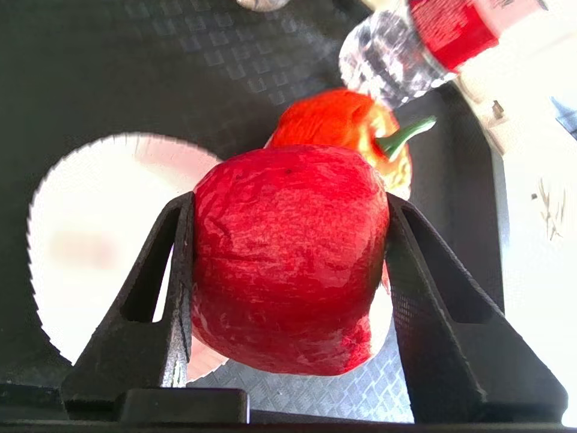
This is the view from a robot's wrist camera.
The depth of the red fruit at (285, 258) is 93 millimeters.
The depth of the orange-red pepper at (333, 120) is 190 millimeters.
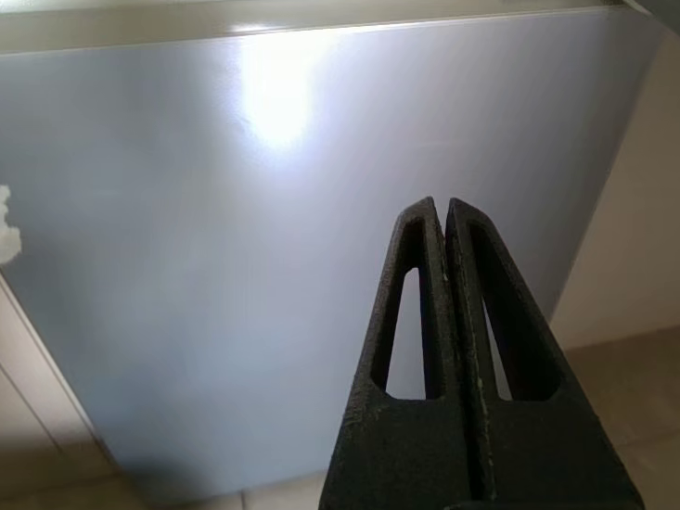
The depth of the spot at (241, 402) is 778 millimeters.
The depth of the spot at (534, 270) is 723 millimeters.
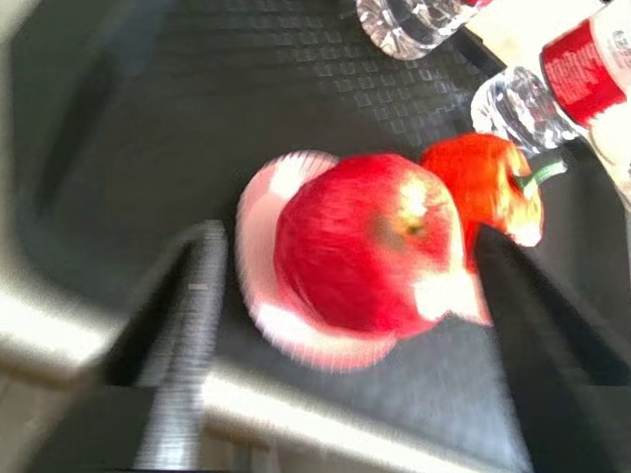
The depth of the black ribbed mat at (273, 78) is 286 millimeters.
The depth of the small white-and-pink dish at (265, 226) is 226 millimeters.
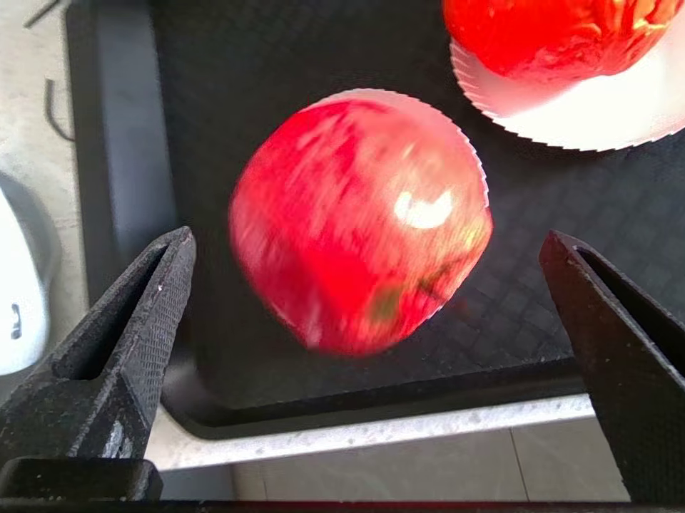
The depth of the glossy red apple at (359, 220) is 122 millimeters.
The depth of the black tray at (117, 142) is 236 millimeters.
